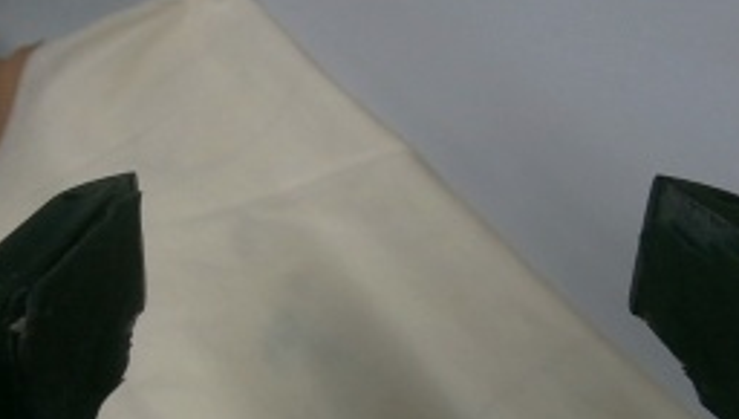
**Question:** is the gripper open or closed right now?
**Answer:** It's open.

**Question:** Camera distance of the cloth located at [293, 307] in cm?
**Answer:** Roughly 17.7 centimetres.

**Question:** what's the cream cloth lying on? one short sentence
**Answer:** The cream cloth is lying on a plain grey surface.

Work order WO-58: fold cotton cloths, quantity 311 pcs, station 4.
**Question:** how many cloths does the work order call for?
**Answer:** The work order calls for 311 pcs.

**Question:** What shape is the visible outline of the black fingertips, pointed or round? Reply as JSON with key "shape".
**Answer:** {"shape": "pointed"}

